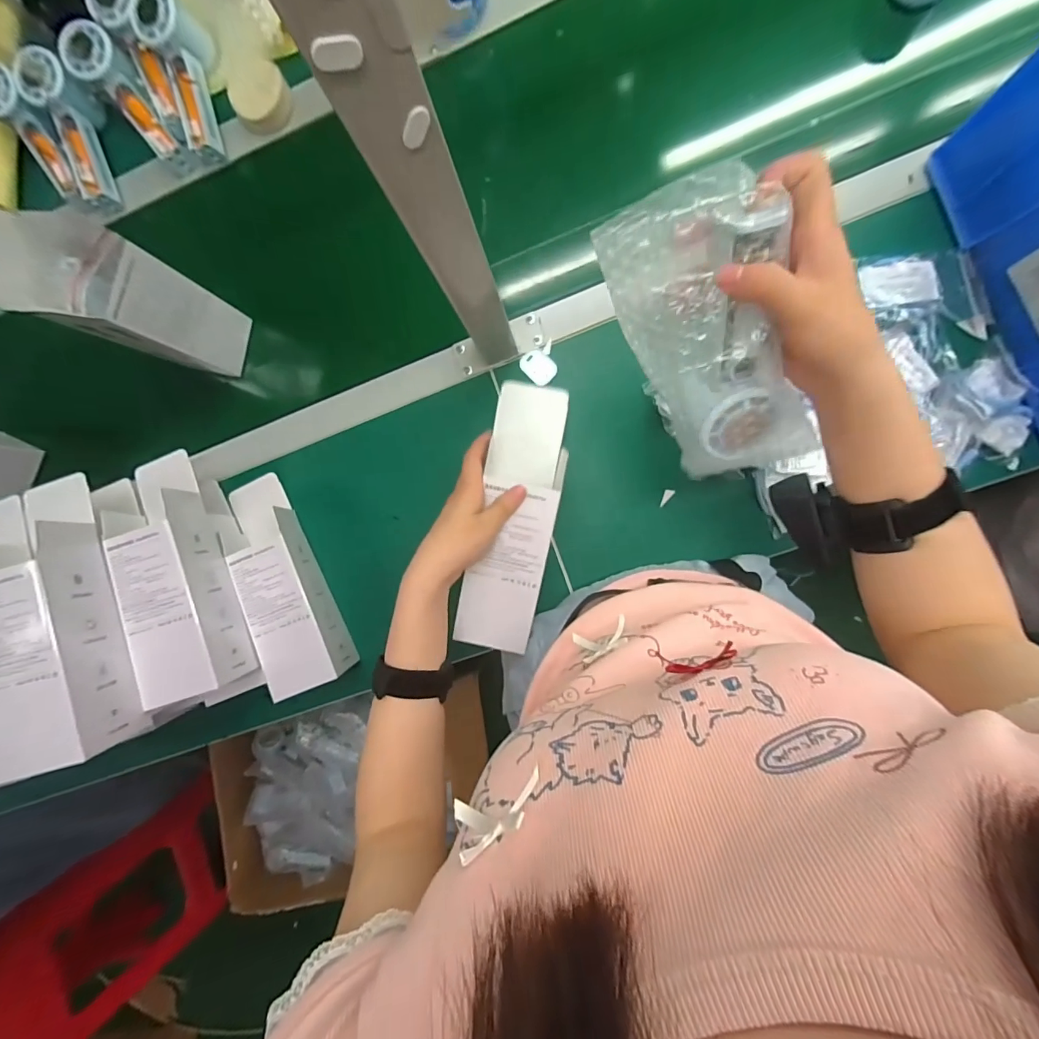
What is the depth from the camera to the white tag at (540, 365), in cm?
51.3
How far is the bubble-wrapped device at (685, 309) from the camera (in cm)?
30.0
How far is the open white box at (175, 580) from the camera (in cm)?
45.7
